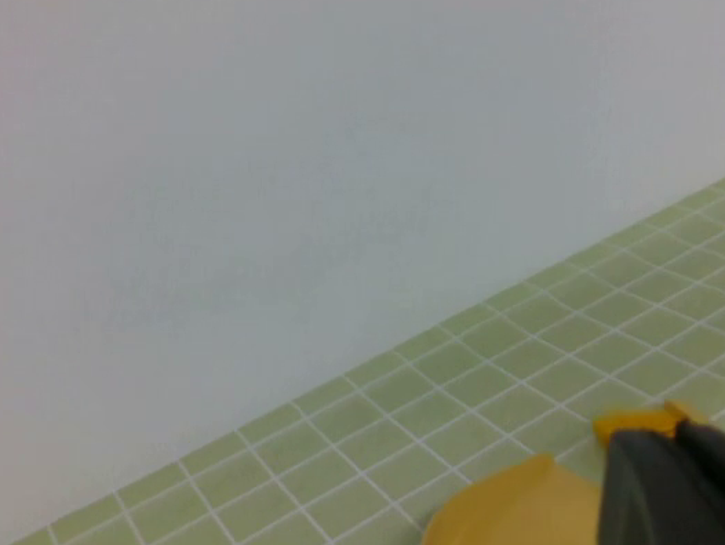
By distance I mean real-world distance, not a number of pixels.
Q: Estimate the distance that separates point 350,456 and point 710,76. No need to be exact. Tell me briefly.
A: The estimated distance from point 710,76 to point 350,456 is 48 cm.
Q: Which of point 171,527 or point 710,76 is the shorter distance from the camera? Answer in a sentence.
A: Of point 171,527 and point 710,76, the lower depth value goes to point 171,527.
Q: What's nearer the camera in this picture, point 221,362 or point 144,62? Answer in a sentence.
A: Of point 221,362 and point 144,62, nearest the camera position is point 144,62.
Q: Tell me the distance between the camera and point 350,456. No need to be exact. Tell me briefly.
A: The camera sees point 350,456 at a depth of 59 cm.
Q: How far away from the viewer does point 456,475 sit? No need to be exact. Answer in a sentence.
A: Relative to the camera, point 456,475 sits at a depth of 56 cm.
